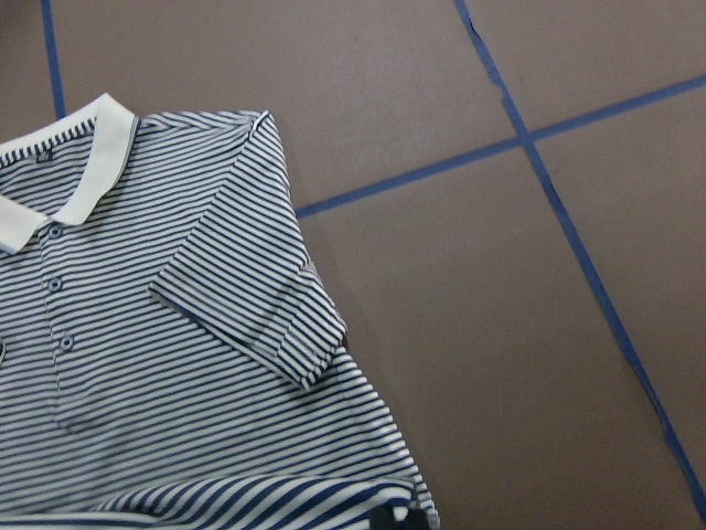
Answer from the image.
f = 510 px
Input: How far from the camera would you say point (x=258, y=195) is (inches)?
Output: 16.9 in.
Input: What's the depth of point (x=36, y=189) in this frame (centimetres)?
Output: Its depth is about 45.0 cm.
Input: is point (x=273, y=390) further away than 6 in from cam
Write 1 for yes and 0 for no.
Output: 1
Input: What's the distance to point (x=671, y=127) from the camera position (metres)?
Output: About 0.448 m.
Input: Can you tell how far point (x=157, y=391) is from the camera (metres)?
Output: Somewhere near 0.381 m.
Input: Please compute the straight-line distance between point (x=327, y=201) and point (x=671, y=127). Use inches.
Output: I get 12.2 in.
